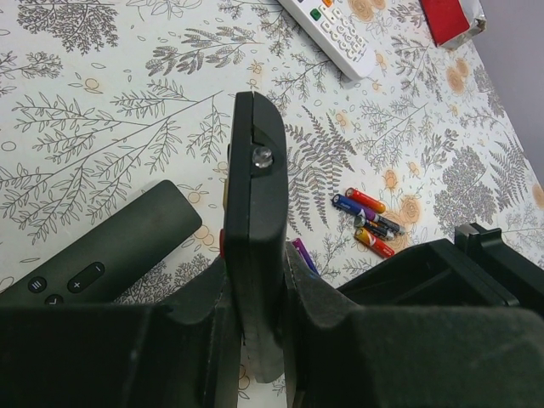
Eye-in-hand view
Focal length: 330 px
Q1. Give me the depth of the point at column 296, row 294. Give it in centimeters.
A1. 8.5 centimeters

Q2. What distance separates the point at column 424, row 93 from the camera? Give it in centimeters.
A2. 41.1 centimeters

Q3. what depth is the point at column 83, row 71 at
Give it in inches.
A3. 8.2 inches

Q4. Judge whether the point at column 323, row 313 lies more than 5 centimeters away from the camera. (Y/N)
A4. Y

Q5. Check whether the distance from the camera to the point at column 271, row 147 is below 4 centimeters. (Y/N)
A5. N

